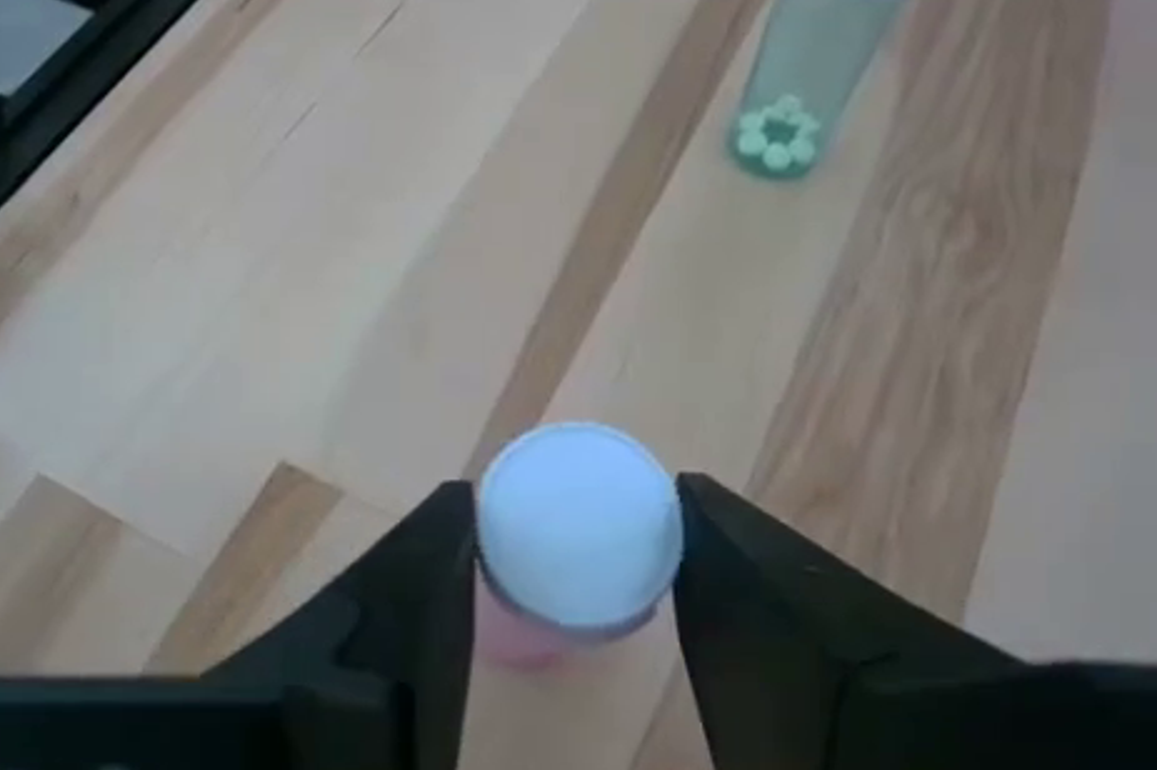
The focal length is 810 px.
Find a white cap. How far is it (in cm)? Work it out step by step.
Location: (576, 501)
Endpoints: (579, 423), (579, 628)
Span in the image = 628 - 423 = 205 px
Real span ~ 2.5 cm
Distance from the camera = focal length * real span / span in the image = 810 * 2.5 / 205 = 9.9 cm
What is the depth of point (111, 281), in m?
0.19
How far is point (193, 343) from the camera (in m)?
0.18
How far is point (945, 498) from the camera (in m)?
0.16
